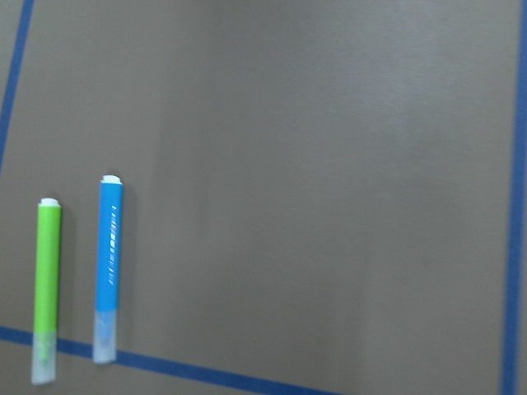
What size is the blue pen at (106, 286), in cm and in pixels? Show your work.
Physical span ≈ 13.7 cm
Edge pixels: (104, 363), (111, 175)
Span in pixels = sqrt((111 - 104)^2 + (363 - 175)^2) = 188 px
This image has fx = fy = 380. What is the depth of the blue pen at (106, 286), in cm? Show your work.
Depth = focal length * physical span / span in pixels = 380 * 13.7 / 188 = 27.7 cm
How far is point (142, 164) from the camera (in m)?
0.298
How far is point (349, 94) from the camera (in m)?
0.283
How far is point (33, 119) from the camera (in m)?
0.315
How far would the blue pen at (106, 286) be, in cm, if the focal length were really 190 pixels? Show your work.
Depth = focal length * physical span / span in pixels = 190 * 13.7 / 188 = 13.8 cm
